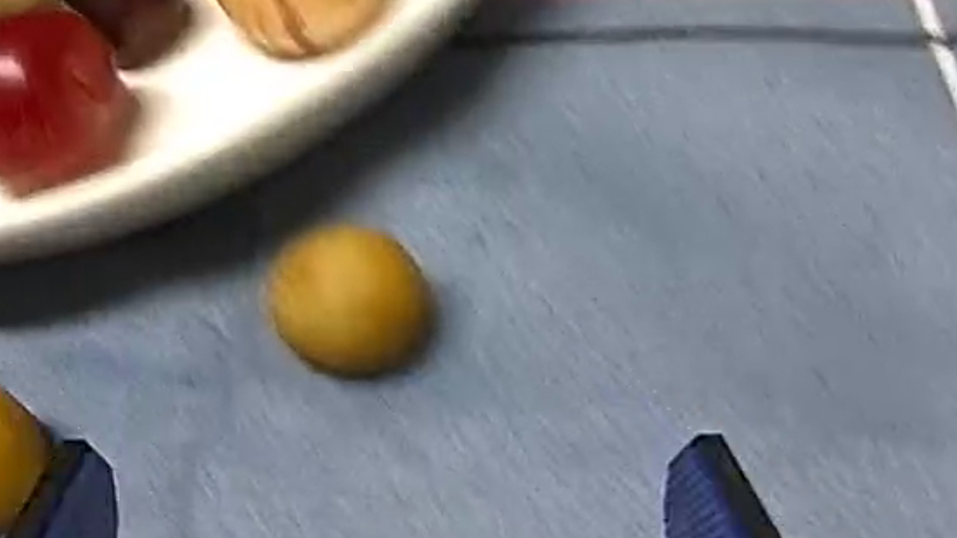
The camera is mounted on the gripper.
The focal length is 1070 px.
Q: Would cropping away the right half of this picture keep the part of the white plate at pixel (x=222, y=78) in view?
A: yes
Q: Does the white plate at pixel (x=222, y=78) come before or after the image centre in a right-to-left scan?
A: after
